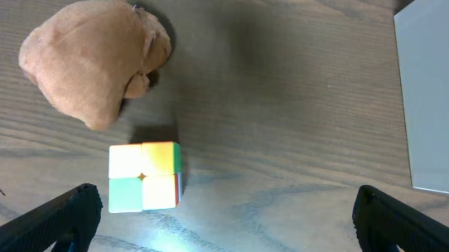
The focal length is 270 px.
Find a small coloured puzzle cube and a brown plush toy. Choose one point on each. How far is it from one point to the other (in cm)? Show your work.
Small coloured puzzle cube: at (144, 164), depth ~ 20.3 cm
Brown plush toy: at (91, 53), depth ~ 18.6 cm
Gap in the image plane ~ 8.7 cm
Depth gap = 20.3 - 18.6 = 1.7 cm
Straight-line distance = sqrt(gap in the image plane**2 + depth gap**2) = sqrt(8.7**2 + 1.7**2) = 8.9 cm
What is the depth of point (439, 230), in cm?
6.2
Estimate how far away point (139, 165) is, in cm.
20.2
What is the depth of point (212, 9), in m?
0.29
